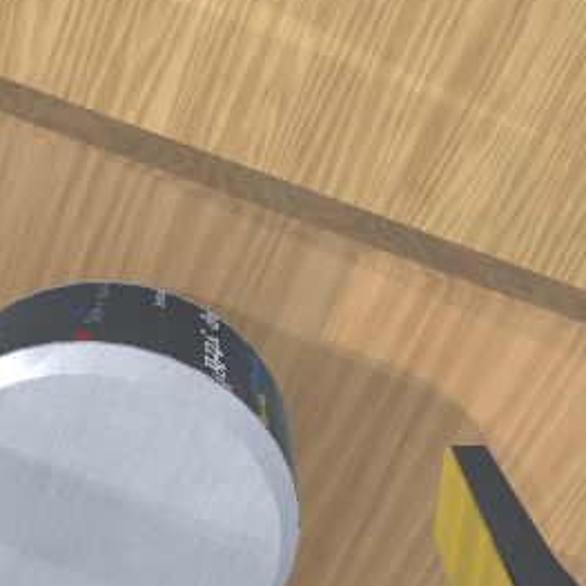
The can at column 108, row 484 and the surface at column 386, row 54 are 86.7 cm apart.
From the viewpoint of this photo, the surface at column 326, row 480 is 21.0 cm away.
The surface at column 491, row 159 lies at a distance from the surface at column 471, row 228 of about 9.5 cm.
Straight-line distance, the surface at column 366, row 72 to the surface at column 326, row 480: 81.7 cm.
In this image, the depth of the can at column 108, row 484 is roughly 16.2 cm.
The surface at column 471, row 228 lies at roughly 106.4 cm from the camera.
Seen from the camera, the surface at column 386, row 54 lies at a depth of 95.2 cm.
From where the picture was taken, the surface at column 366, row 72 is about 96.0 cm away.
